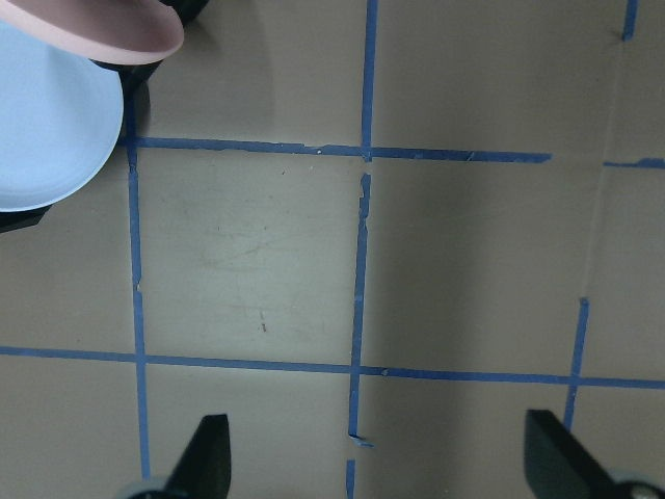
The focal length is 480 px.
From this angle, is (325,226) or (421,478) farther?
(421,478)

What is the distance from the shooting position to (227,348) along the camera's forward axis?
538 mm

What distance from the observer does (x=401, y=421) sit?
21.67 inches

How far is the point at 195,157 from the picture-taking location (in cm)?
49.6

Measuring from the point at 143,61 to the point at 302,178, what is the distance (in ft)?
0.61

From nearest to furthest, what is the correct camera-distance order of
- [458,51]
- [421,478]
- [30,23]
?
1. [30,23]
2. [458,51]
3. [421,478]

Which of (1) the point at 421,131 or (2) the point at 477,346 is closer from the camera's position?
(1) the point at 421,131

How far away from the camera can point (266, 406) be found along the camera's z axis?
1.809 feet

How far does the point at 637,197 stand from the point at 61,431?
68.7cm

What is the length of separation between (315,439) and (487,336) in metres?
0.23

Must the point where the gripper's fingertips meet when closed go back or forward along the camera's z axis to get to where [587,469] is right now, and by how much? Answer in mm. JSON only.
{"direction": "back", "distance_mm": 48}

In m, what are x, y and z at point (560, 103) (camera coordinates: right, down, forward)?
(0.220, -0.145, 0.471)

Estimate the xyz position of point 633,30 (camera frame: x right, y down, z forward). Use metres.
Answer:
(0.282, -0.209, 0.454)

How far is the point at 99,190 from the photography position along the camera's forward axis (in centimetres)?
50.6

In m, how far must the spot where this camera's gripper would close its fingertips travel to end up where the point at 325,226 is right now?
0.36

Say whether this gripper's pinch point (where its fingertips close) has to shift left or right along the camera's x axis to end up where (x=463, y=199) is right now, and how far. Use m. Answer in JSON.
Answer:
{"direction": "right", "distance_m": 0.120}

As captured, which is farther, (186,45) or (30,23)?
(186,45)

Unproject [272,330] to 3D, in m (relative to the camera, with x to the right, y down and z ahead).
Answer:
(-0.069, 0.087, 0.532)

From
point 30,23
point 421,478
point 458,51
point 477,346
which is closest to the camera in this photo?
point 30,23

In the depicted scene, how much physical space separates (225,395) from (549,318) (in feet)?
1.21

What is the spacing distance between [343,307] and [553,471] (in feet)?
1.32

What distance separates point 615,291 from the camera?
20.12 inches

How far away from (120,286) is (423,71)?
15.36 inches

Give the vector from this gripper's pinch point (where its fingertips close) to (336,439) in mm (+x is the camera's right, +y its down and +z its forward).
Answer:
(-11, 160, 397)

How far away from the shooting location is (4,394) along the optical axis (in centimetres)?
55.7

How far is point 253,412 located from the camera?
55.3cm

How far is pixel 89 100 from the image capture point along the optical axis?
467mm
